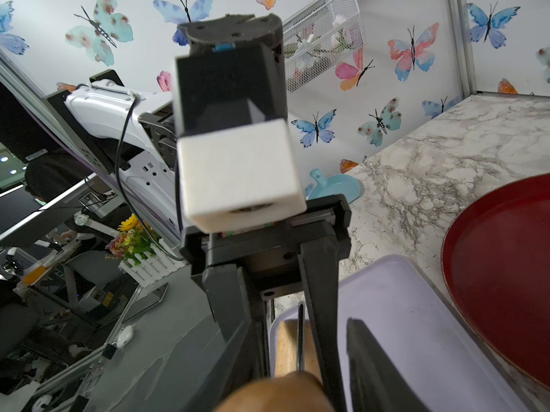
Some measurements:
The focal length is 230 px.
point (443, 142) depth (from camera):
21.3 in
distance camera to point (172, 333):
23.4 in
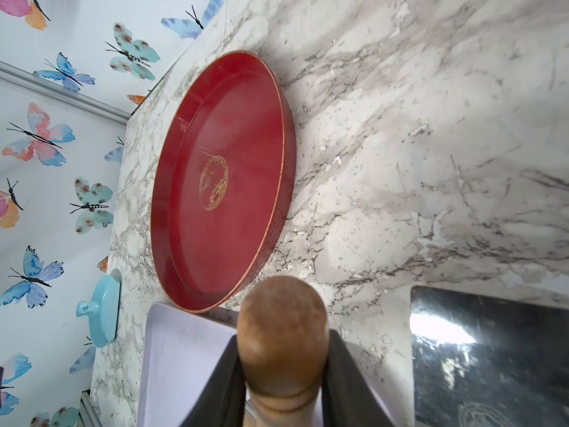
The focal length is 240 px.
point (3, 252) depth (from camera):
21.6 in
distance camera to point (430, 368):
5.3 in
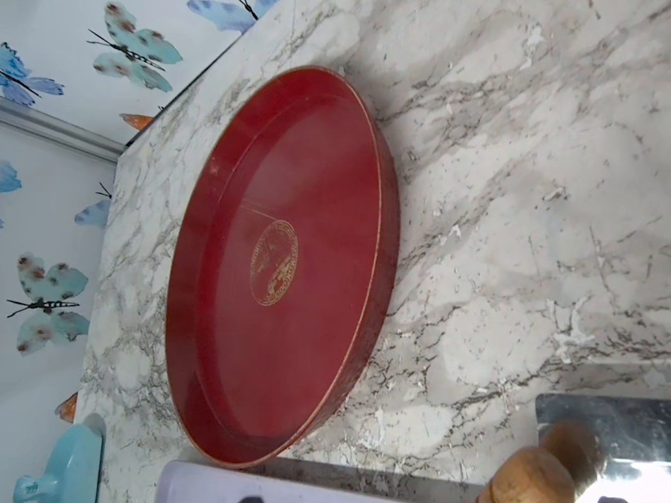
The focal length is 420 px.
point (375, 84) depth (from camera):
13.1 in
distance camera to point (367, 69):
13.6 in
